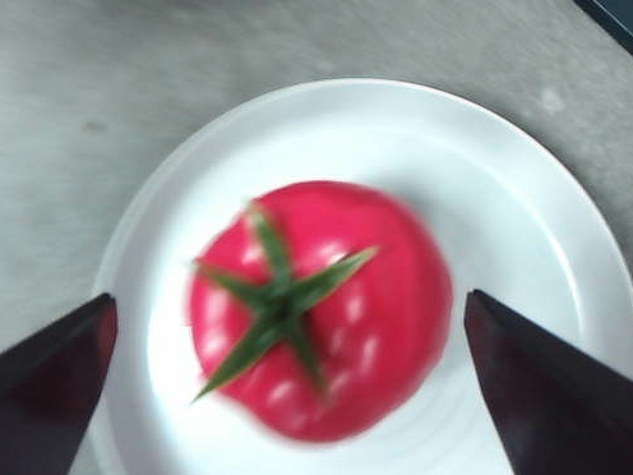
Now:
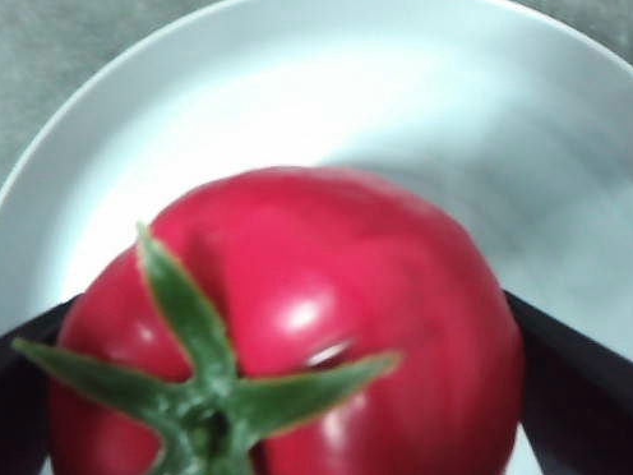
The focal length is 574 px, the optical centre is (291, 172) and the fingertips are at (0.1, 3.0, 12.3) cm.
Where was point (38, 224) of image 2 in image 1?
[151, 233]
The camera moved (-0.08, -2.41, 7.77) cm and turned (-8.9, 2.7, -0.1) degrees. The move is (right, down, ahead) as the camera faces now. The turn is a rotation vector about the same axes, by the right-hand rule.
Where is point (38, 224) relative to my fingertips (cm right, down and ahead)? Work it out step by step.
In image 1: (151, 233)
Lens distortion: small
With the camera's turn undone = (151, 233) rotated by (8.9, -2.7, 0.1) degrees = (123, 144)
Shift in x = 123 − 38 = 85 px
Pixels from centre = 123 − 291 = -168 px
Depth = (focal length × move right − pixels from centre × move ahead) / shift = (574 × (-0.08) − (-168) × 7.77) / 85 = (-45.92 − (-1305.36)) / 85 = 1259.44 / 85 = 14.8 cm
Right of the camera = (x − centre x) × depth / focal length = (38 − 291) × 14.8 / 574 = -6.5 cm
Down from the camera = (y − centre y) × depth / focal length = (224 − 172) × 14.8 / 574 = 1.3 cm
From the fingertips = (right, down, depth) − fingertips = (-6.5, 1.3, 14.8) − (0.1, 3.0, 12.3) = (-6.6, -1.7, 2.5) cm
Is that point where the fingertips would close? no
